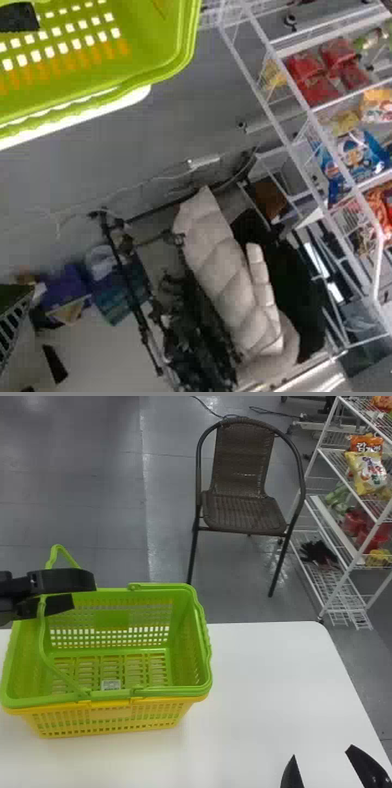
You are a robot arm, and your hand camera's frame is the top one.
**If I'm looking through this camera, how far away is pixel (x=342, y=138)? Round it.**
1.7 m

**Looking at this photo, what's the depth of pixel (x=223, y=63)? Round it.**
2.5 m

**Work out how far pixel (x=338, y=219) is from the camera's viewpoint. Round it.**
1.7 m

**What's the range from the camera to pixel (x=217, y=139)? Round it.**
3.3 m

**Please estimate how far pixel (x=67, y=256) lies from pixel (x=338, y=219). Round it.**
2.7 m

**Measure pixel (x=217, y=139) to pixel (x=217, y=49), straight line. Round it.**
1.0 m

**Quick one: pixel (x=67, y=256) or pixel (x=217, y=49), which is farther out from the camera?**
pixel (x=67, y=256)

